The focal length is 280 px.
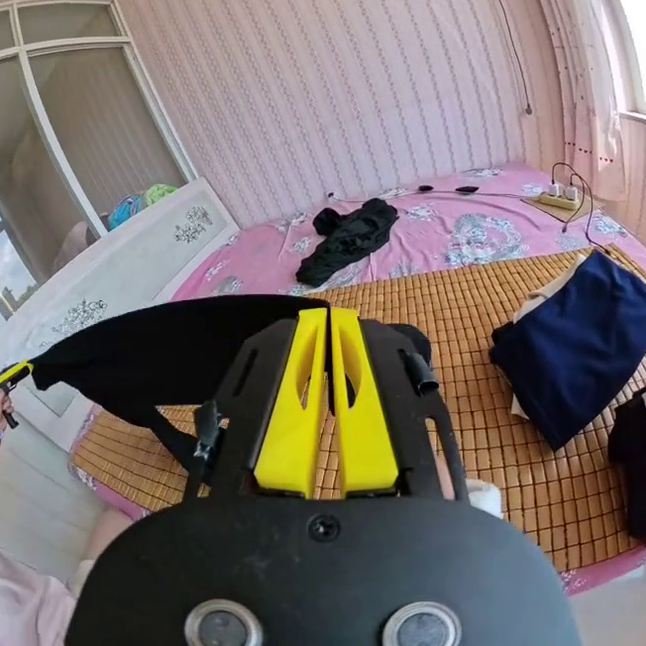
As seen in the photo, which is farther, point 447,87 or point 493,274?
point 447,87

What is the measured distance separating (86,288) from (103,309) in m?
0.13

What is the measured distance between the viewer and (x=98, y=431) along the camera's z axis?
0.82 meters

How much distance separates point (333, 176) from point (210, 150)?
0.89 metres

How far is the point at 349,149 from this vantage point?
1462 millimetres

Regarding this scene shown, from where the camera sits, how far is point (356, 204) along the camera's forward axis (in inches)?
58.60

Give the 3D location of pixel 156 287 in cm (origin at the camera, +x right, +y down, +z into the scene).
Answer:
(-89.3, -17.9, 132.2)

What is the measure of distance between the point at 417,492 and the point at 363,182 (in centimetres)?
179.2

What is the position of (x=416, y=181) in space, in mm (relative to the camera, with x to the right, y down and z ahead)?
(558, -833, 1463)

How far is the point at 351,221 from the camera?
1.16m

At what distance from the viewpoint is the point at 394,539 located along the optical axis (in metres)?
0.04

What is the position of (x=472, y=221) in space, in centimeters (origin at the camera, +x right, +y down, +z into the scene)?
(58.9, -39.4, 95.4)

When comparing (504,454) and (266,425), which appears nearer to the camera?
(266,425)

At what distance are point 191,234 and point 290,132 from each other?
2.912ft

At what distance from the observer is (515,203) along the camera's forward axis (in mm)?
932

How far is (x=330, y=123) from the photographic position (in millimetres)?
1375

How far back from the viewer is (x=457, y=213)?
103.1cm

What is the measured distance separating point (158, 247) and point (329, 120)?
1.23 metres

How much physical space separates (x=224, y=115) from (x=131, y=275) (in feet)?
3.83

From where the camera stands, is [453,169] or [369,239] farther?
[453,169]

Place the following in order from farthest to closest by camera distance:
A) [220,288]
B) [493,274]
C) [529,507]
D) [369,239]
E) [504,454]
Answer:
[220,288]
[369,239]
[493,274]
[504,454]
[529,507]

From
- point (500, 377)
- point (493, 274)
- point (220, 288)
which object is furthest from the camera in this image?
point (220, 288)

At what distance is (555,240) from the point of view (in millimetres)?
704
